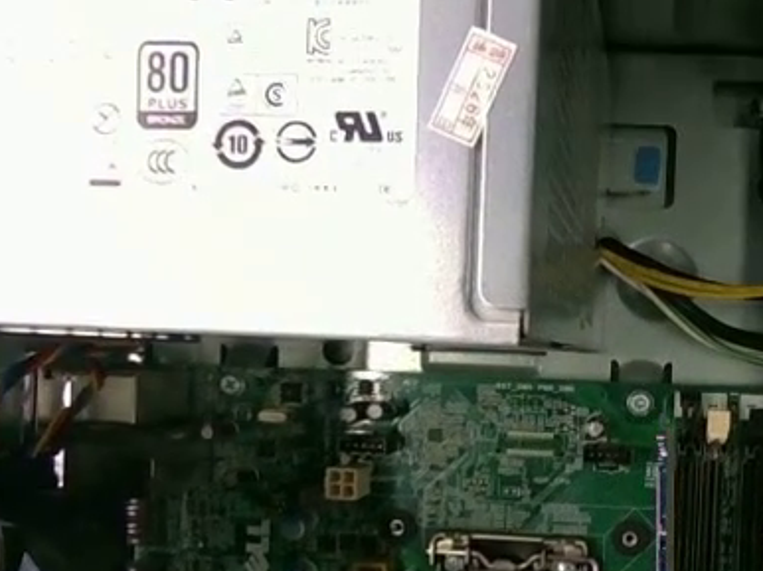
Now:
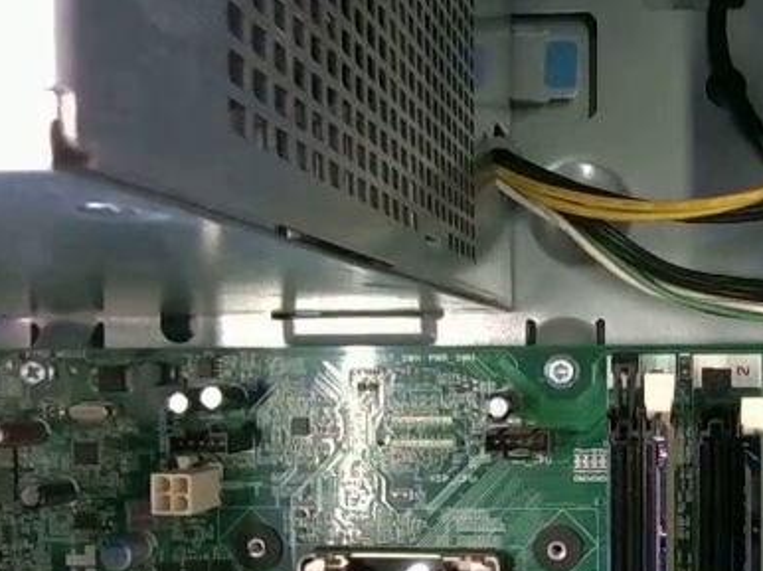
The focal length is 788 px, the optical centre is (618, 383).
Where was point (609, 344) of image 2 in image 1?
[676, 383]
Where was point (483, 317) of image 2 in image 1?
[577, 356]
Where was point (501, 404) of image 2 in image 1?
[597, 427]
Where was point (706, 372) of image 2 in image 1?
[754, 411]
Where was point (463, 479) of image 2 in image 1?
[560, 481]
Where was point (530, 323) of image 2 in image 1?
[614, 362]
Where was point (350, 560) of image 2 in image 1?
[471, 540]
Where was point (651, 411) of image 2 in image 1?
[710, 438]
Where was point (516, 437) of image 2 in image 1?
[606, 452]
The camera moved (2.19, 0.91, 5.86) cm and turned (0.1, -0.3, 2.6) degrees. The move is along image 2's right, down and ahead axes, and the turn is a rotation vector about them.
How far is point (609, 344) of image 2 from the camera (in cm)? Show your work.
In image 1: (676, 383)
Lens distortion: small
With the camera's turn undone = (676, 383) rotated by (-0.1, 0.3, -2.6) degrees = (680, 382)
Parallax in x = 680 − 609 = 71 px
Pixels from centre = 680 − 618 = 62 px
Depth = (focal length × move right − pixels from centre × move ahead) / parallax = (788 × 2.19 − 62 × 5.86) / 71 = (1725.72 − 363.32) / 71 = 1362.4 / 71 = 19.2 cm
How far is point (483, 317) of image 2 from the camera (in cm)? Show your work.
In image 1: (577, 356)
Lens distortion: small
With the camera's turn undone = (577, 356) rotated by (-0.1, 0.3, -2.6) degrees = (580, 359)
Parallax in x = 580 − 483 = 97 px
Pixels from centre = 580 − 618 = -38 px
Depth = (focal length × move right − pixels from centre × move ahead) / parallax = (788 × 2.19 − (-38) × 5.86) / 97 = (1725.72 − (-222.68)) / 97 = 1948.4 / 97 = 20.1 cm
